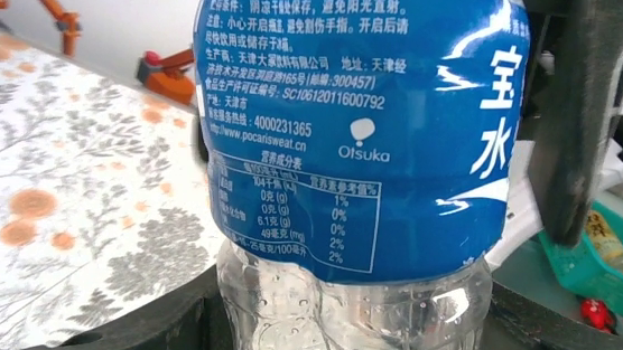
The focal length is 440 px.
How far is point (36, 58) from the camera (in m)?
0.599
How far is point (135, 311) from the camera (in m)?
0.093
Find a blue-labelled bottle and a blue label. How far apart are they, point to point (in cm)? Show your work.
Blue-labelled bottle: pixel (362, 56), depth ≈ 6.3 cm
Blue label: pixel (360, 100), depth ≈ 6.4 cm
Gap across the image ≈ 0.6 cm
Depth gap = 6.4 - 6.3 = 0.1 cm
Total distance = sqrt(gap across the image^2 + depth gap^2) = sqrt(0.6^2 + 0.1^2) = 0.6 cm
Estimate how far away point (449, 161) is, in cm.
6.8
